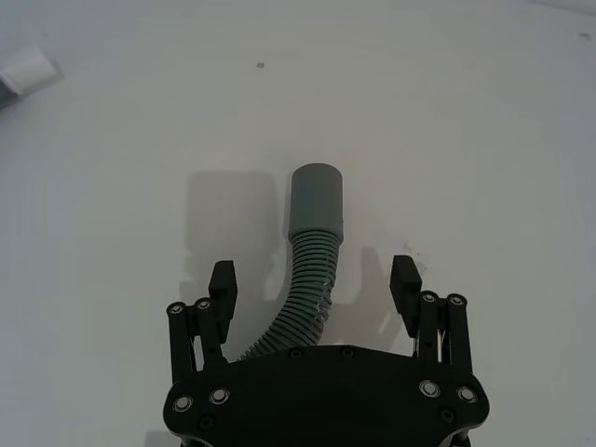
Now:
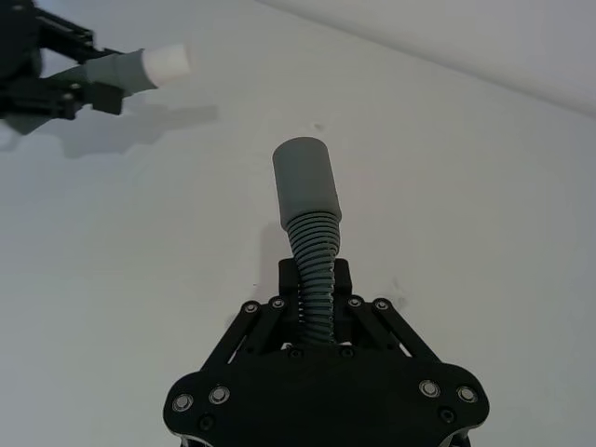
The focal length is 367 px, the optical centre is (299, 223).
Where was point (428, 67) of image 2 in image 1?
out of view
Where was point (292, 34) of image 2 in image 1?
out of view
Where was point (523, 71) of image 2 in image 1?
out of view
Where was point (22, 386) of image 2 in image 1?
out of view
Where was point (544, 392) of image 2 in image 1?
out of view
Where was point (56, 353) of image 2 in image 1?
out of view
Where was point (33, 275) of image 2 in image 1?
out of view
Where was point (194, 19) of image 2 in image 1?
out of view
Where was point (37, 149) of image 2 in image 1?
out of view
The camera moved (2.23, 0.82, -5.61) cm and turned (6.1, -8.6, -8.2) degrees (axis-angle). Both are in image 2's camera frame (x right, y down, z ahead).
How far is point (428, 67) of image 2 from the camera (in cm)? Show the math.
Same point in image 1: out of view, so can't triangulate
Depth ≈ 33.2 cm
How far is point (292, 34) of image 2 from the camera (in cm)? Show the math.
Same point in image 1: out of view, so can't triangulate
Depth ≈ 36.0 cm
